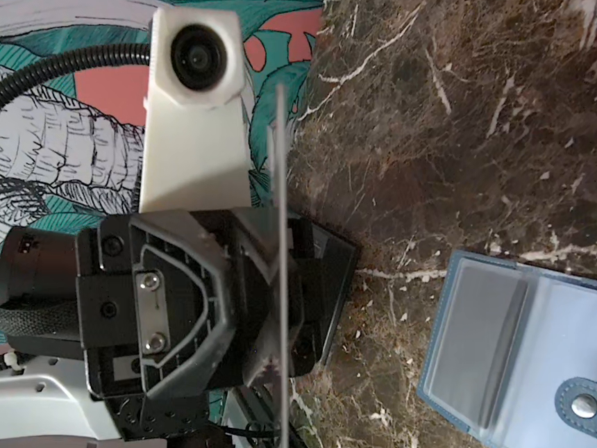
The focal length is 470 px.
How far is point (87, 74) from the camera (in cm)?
65.1
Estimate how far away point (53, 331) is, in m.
0.244
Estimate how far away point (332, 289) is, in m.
0.476
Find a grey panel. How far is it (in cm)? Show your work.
Position in the image: (475, 344)
Endpoints: (451, 413), (493, 264)
Size in pixels = √((493 − 451)² + (413 − 264)²) = 155 px
True size ≈ 9.4 cm
Distance = focal length × true size ÷ size in pixels = 470 × 9.4 ÷ 155 = 28.5 cm
